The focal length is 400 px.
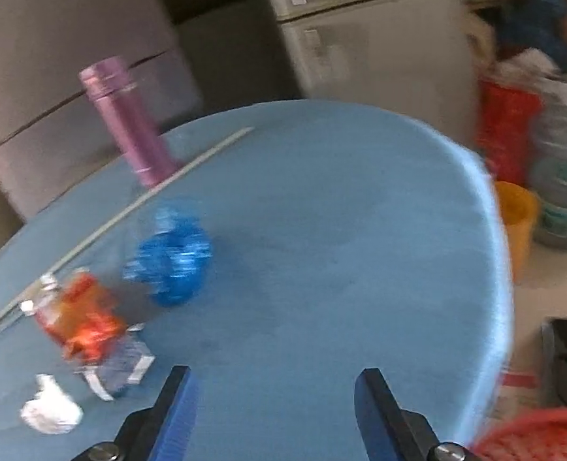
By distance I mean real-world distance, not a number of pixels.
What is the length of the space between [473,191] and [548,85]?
0.918m

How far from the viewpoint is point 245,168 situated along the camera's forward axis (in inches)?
22.59

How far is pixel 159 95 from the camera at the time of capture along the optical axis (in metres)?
0.838

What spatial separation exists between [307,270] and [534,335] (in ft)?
1.003

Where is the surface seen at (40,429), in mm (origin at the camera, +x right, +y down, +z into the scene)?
(-219, 174, 279)

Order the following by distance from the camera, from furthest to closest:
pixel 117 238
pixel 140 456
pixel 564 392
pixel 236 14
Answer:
pixel 236 14 → pixel 117 238 → pixel 564 392 → pixel 140 456

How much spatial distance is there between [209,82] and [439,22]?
895 millimetres

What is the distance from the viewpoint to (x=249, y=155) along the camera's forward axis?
60.2cm

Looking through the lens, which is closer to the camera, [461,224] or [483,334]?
[483,334]

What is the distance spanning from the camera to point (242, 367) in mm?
308

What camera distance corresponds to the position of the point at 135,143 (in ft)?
1.899

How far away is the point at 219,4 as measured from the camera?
134.2cm

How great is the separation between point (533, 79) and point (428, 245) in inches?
39.34

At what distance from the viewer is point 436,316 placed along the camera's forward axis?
0.290 metres

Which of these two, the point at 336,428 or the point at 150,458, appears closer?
the point at 150,458

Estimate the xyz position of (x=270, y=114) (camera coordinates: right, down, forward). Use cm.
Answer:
(-2.3, -21.3, 71.6)

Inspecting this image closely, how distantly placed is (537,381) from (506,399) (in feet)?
0.146

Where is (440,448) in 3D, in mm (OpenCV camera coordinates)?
(34, 46, 72)

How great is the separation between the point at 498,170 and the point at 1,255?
51.97 inches

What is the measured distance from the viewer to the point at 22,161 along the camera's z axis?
2.676 feet

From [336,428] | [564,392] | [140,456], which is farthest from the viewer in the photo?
[564,392]

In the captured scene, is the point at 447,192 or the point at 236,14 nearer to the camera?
the point at 447,192

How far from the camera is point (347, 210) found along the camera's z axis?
0.427 meters
